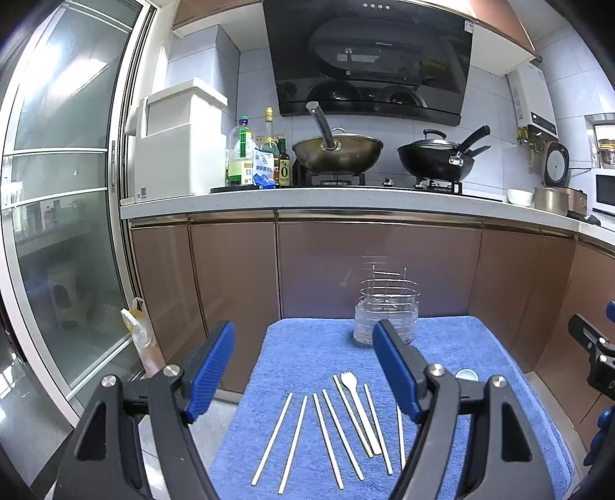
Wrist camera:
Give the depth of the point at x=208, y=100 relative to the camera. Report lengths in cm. Its depth is about 58.9 centimeters.
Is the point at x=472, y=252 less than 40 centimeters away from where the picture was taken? No
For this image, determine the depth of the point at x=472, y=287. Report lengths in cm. It's roughly 55.6 centimeters from the lens.
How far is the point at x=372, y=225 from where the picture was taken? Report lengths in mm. Depth: 546 millimeters.
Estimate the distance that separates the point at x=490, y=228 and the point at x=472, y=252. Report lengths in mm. Looks like 91 millimeters.
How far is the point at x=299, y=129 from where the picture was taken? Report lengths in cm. That's 100.5 centimeters.
